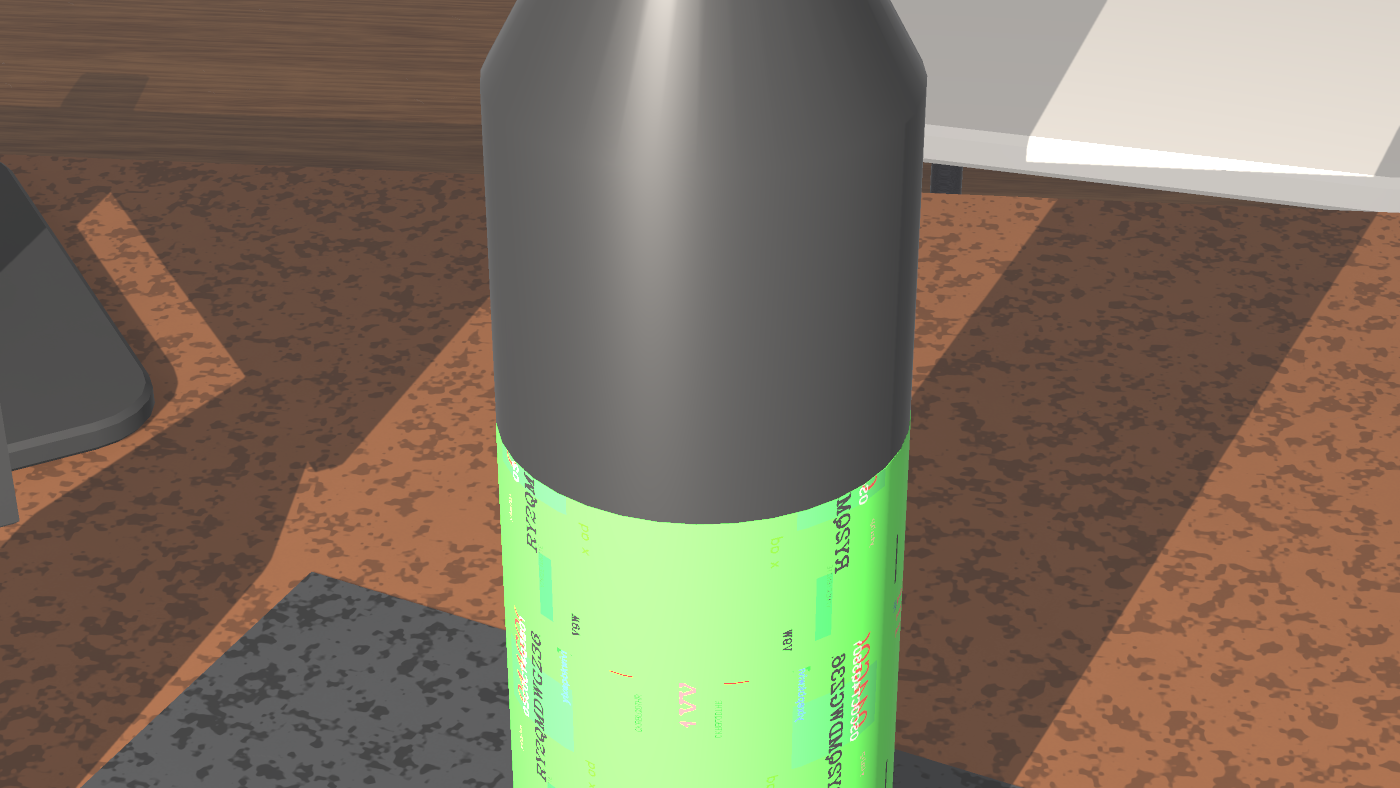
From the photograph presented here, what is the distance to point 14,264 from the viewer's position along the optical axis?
909 millimetres

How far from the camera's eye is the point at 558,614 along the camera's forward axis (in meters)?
0.539

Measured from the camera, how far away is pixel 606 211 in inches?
18.92

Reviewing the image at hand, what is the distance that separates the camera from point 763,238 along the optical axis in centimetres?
48.1

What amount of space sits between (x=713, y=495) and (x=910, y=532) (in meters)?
0.283

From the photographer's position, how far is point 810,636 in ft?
1.753

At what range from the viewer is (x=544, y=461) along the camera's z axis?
1.711 feet

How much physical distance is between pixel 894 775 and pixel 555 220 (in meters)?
0.252

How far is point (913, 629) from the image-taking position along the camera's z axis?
0.743 metres

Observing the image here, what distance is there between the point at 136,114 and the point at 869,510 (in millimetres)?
2511

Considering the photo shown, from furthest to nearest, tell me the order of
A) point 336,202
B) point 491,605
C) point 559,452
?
point 336,202 > point 491,605 > point 559,452

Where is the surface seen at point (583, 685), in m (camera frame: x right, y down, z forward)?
(-0.024, 0.061, 0.543)

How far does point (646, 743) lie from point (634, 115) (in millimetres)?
143

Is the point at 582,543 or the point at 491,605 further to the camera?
the point at 491,605

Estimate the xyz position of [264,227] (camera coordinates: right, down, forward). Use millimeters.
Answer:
(-161, -61, 954)

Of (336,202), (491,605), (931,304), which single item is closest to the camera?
(491,605)

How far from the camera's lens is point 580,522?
1.711 feet

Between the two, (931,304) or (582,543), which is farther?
(931,304)

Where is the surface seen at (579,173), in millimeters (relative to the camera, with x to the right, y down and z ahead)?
(-22, -41, 479)

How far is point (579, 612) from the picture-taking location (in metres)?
0.534

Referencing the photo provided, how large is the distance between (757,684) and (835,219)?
0.106m

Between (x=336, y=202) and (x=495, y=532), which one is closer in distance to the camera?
(x=495, y=532)

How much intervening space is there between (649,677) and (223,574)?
0.266m
